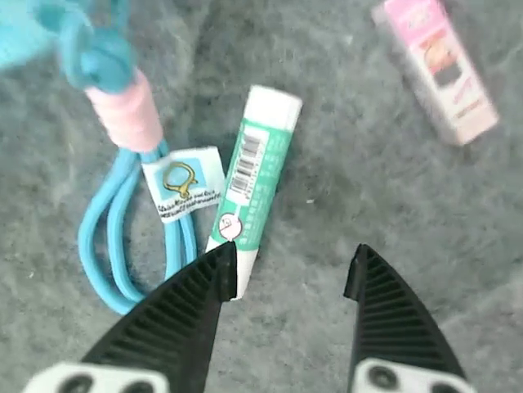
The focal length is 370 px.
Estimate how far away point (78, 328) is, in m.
0.168
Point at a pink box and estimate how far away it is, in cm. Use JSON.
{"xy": [447, 85], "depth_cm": 13.4}
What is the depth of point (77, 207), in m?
0.155
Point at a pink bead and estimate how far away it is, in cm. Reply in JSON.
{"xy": [135, 124], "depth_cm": 10.8}
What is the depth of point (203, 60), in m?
0.142
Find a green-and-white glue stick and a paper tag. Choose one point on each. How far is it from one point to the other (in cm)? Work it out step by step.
Green-and-white glue stick: at (271, 112), depth: about 13.0 cm
Paper tag: at (185, 180), depth: about 14.1 cm
Offset in the image plane: about 4.0 cm
Depth offset = 14.1 - 13.0 = 1.1 cm
Distance = sqrt(offset in the image plane^2 + depth offset^2) = sqrt(4.0^2 + 1.1^2) = 4.1 cm
